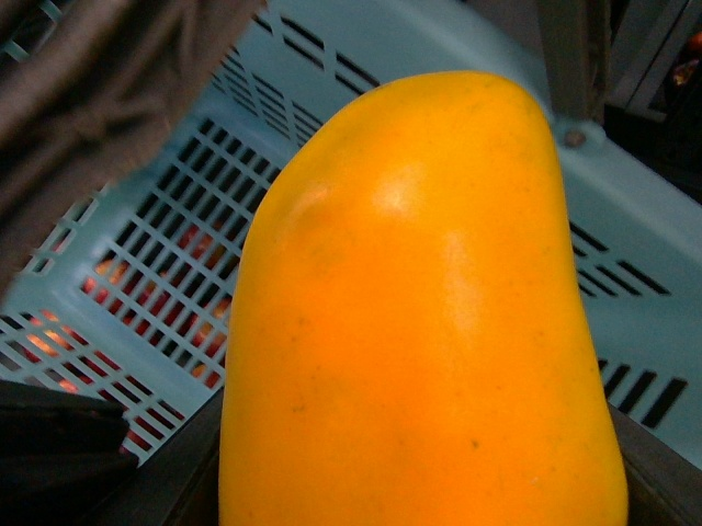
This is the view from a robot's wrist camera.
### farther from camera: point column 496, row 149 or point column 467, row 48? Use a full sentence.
Between point column 496, row 149 and point column 467, row 48, the greater distance from the camera belongs to point column 467, row 48.

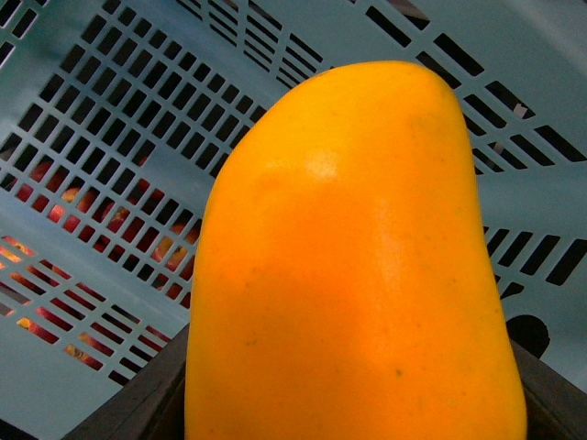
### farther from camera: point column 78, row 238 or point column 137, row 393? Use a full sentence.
Between point column 78, row 238 and point column 137, row 393, the greater distance from the camera belongs to point column 78, row 238.

